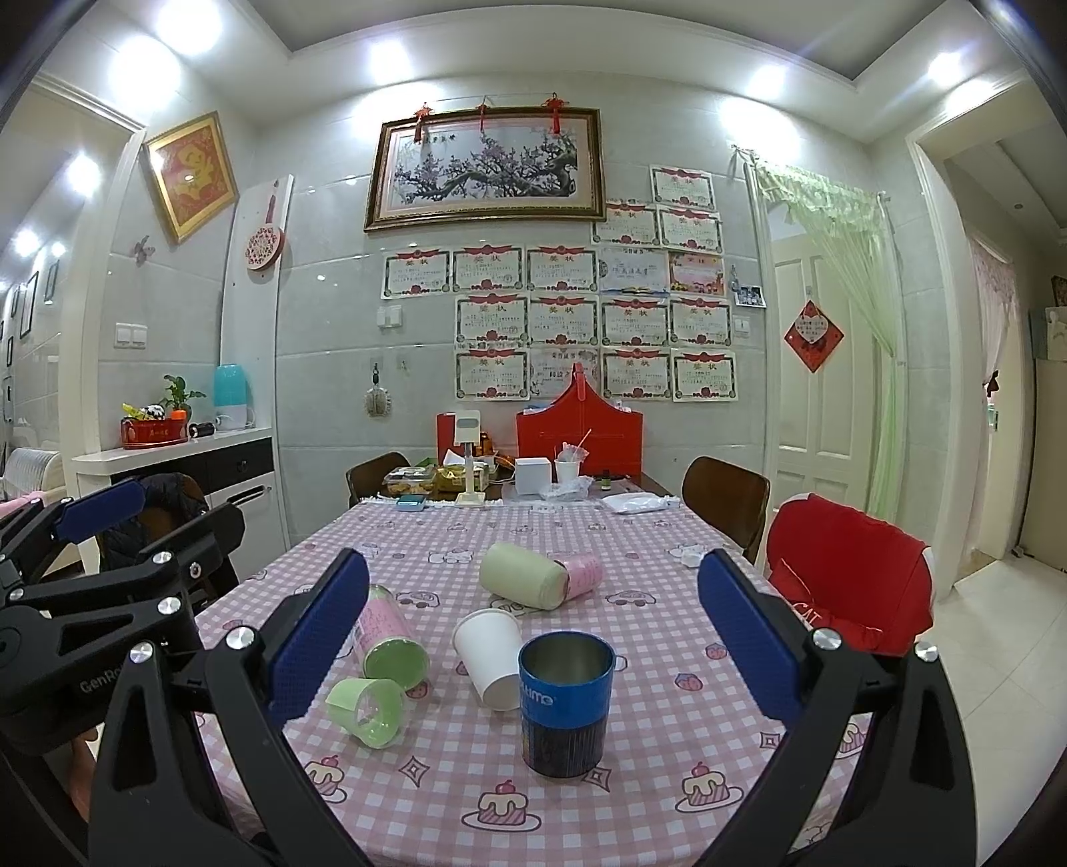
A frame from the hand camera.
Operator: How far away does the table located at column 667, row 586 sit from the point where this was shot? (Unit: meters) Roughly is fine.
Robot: 0.56 m.
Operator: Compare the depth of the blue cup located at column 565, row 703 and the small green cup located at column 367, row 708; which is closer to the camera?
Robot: The blue cup.
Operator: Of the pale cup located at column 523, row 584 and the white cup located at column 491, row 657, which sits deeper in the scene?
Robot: The pale cup.
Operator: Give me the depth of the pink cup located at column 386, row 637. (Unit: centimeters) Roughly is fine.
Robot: 33 cm.
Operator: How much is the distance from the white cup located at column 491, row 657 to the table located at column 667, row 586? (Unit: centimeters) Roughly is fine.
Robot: 33 cm.
